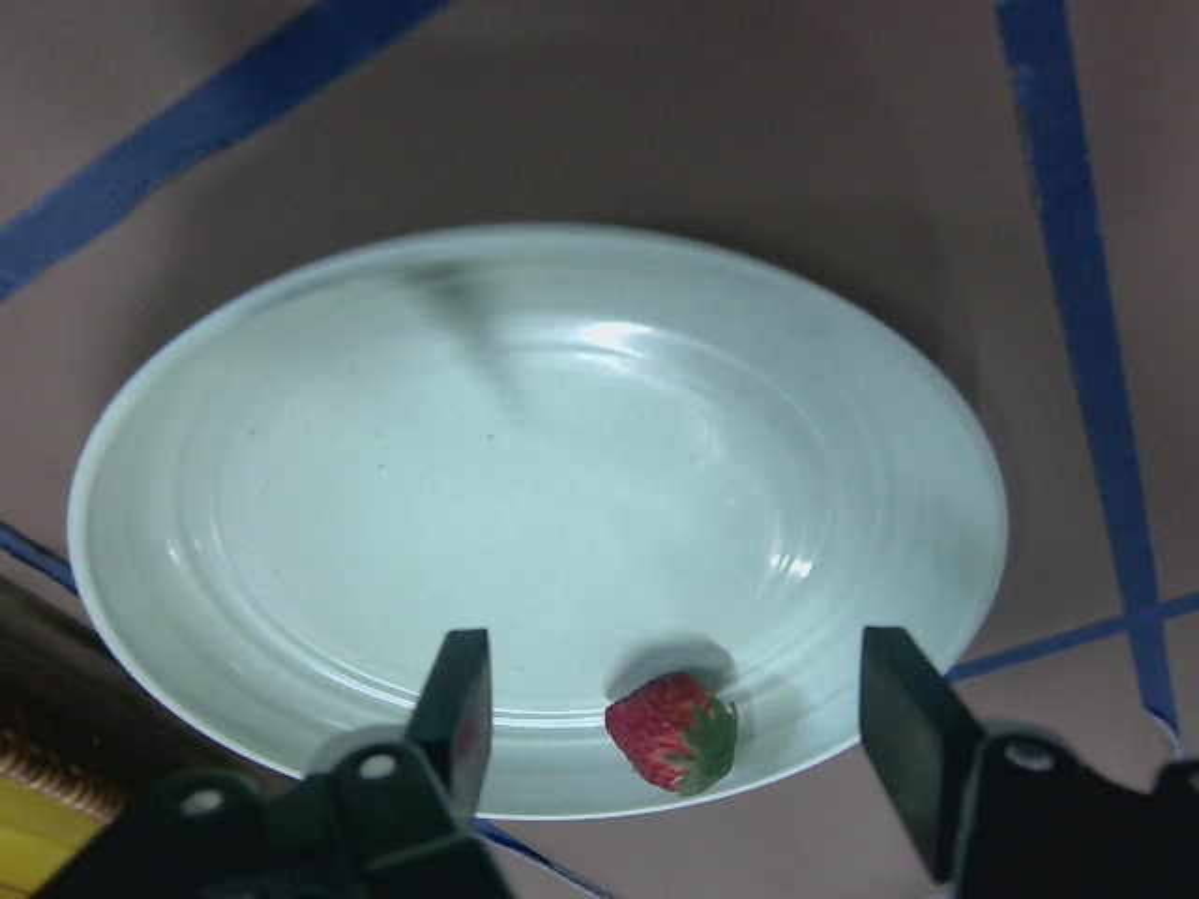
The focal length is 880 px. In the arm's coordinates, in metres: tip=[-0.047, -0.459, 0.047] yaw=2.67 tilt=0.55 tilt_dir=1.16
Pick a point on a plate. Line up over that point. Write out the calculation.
Plate: pixel (622, 450)
Going straight down, the gripper lands at: (660, 478)
Offset right in the image ≈ -0.008 m
Offset up in the image ≈ 0.009 m
Image right, in the arm's axes = (cos(yaw), sin(yaw)) = (cos(2.67), sin(2.67)) = (-0.891, 0.454)
Image up, in the arm's axes = (-sin(yaw), cos(yaw)) = (-0.454, -0.891)
Move = offset right × image right + offset up × image up = -0.008 × (-0.891, 0.454) + 0.009 × (-0.454, -0.891) = (0.003, -0.012) m
Target = tip + move = (-0.047, -0.459) + (0.003, -0.012) = (-0.044, -0.471) m
Length of the move = √(0.003² + (-0.012)²) = 0.012 m
Lined up before moving (within 0.02 m)? 0.012 < 0.02, so yes
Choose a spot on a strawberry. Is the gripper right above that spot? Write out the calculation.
Strawberry: pixel (677, 731)
Going straight down, the gripper lands at: (660, 478)
Offset right in the image ≈ 0.004 m
Offset up in the image ≈ -0.076 m
Image right, in the arm's axes = (cos(yaw), sin(yaw)) = (cos(2.67), sin(2.67)) = (-0.891, 0.454)
Image up, in the arm's axes = (-sin(yaw), cos(yaw)) = (-0.454, -0.891)
Move = offset right × image right + offset up × image up = 0.004 × (-0.891, 0.454) + (-0.076) × (-0.454, -0.891) = (0.031, 0.070) m
Target = tip + move = (-0.047, -0.459) + (0.031, 0.070) = (-0.016, -0.389) m
Length of the move = √(0.031² + 0.070²) = 0.077 m
Lined up (within 0.02 m)? 0.077 ≥ 0.02, so no
